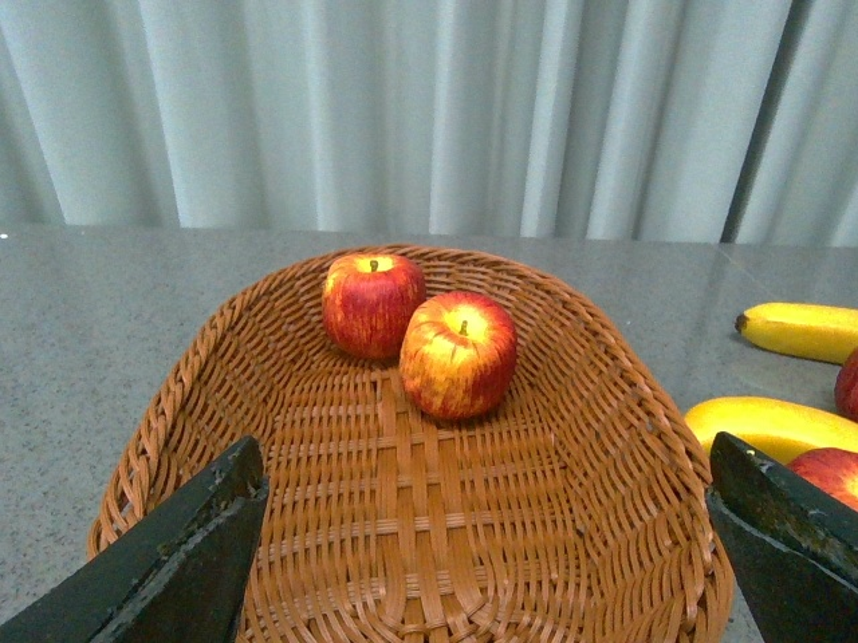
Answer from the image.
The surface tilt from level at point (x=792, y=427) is 16 degrees.
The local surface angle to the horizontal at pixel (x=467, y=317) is 25 degrees.
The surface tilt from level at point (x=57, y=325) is 0 degrees.
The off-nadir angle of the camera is 62 degrees.
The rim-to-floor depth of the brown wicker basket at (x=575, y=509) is 5.4 cm.
